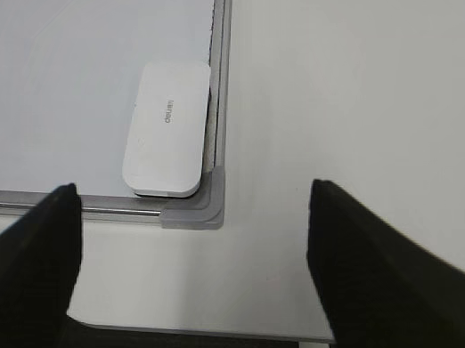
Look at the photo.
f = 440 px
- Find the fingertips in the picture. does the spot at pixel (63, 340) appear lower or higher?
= lower
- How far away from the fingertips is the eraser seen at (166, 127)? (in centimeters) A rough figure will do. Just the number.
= 25
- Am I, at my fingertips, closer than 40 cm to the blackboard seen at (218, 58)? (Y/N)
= Y
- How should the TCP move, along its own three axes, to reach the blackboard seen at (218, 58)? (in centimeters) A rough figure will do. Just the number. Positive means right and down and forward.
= 3, 5, 32
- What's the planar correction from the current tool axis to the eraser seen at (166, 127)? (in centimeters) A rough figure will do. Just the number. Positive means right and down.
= -2, 8
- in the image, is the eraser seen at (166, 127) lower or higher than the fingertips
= higher
